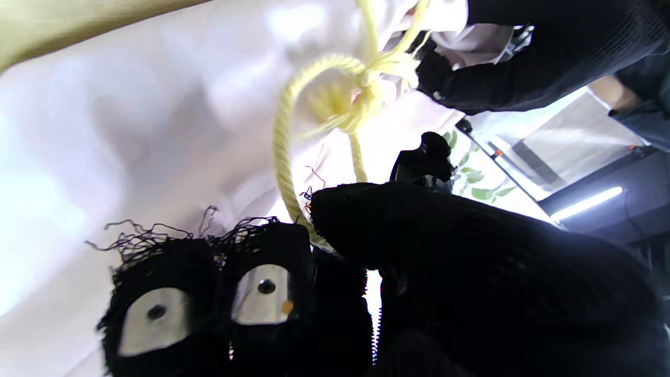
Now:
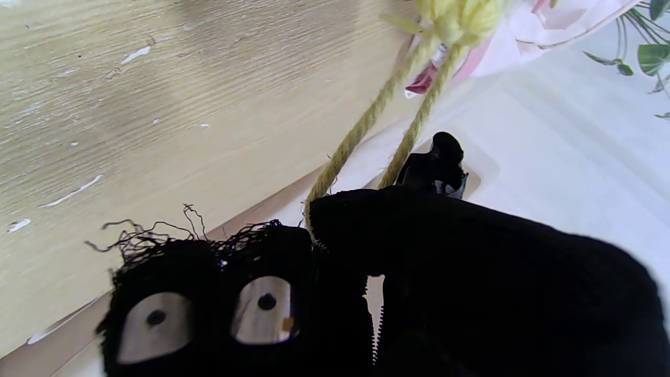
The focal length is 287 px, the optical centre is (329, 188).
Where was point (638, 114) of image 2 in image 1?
hidden
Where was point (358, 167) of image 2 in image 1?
hidden
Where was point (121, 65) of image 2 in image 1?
out of view
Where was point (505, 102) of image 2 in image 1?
hidden
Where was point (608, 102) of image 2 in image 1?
hidden
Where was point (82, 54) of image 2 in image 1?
out of view
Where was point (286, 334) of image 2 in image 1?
on the gripper
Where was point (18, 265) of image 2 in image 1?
out of view
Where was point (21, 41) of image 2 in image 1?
out of view
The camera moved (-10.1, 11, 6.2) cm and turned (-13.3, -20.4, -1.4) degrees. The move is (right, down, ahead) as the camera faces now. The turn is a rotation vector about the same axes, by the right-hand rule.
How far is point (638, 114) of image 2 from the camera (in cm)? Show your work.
Same point in image 1: hidden, so can't triangulate
Depth by eye ≈ 59.4 cm
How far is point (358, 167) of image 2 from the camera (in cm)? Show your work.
Same point in image 1: hidden, so can't triangulate
Depth by eye ≈ 47.7 cm
